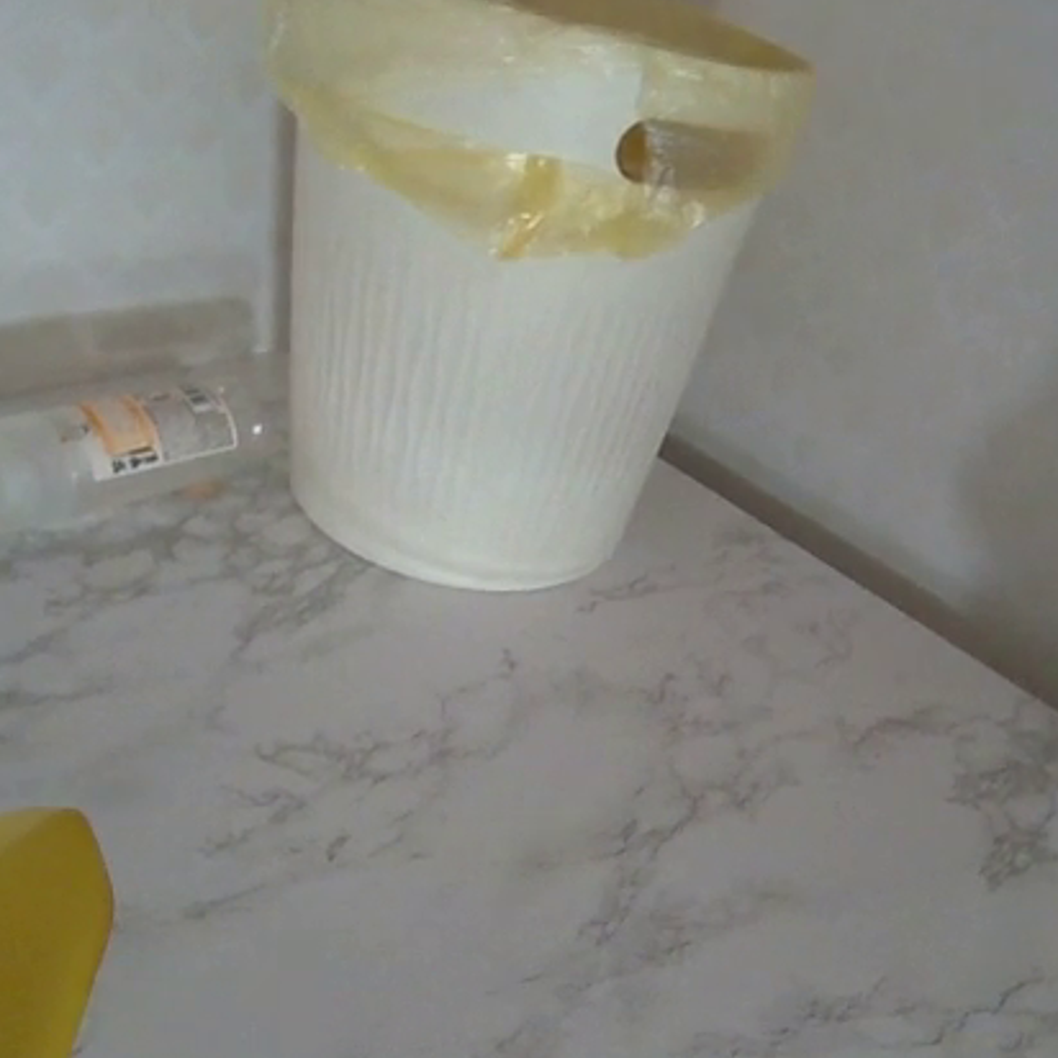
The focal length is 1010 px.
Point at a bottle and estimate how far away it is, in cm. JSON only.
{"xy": [106, 450], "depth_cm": 51.5}
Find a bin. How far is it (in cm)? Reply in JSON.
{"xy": [540, 147], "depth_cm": 41.9}
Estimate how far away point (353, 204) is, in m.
0.459
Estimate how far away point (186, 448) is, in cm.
54.8
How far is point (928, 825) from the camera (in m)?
0.516
